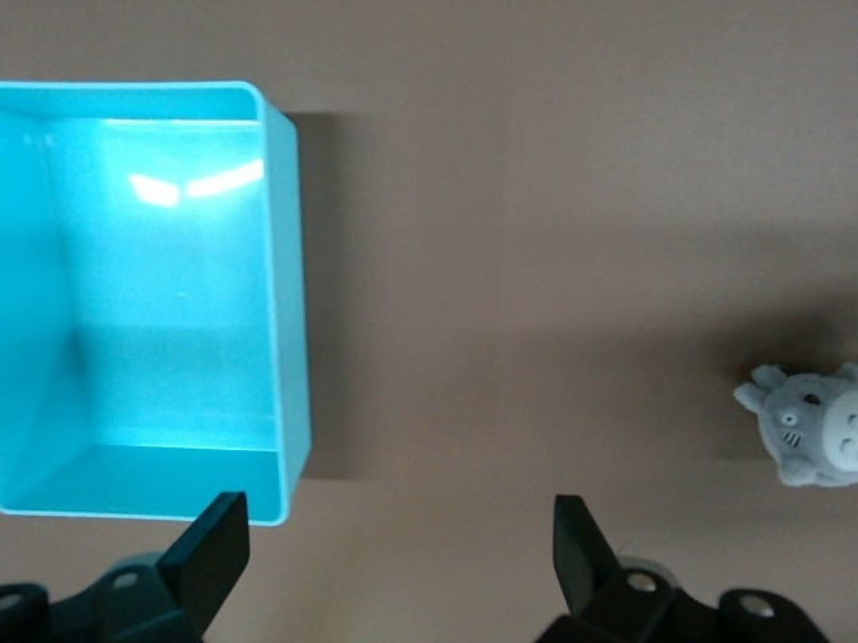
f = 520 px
[INFO] TCP lateral offset to the small plush toy: 30.8 cm to the right.
[INFO] L/R of the blue container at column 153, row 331 w.r.t. gripper: Left.
[INFO] the small plush toy depth estimate: 41.2 cm.
[INFO] approach-axis distance from the gripper tips to the blue container: 31.3 cm.
